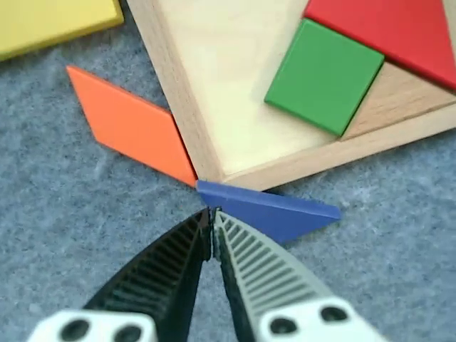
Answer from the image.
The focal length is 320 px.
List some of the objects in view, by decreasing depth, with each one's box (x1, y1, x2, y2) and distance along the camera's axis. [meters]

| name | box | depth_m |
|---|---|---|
| blue triangle block | [197, 180, 341, 244] | 0.143 |
| orange parallelogram block | [67, 66, 197, 187] | 0.139 |
| wooden tray | [128, 0, 456, 190] | 0.137 |
| yellow block | [0, 0, 124, 61] | 0.132 |
| green square block | [264, 19, 384, 136] | 0.128 |
| brown wooden triangle block | [341, 62, 456, 140] | 0.128 |
| red block | [303, 0, 456, 90] | 0.123 |

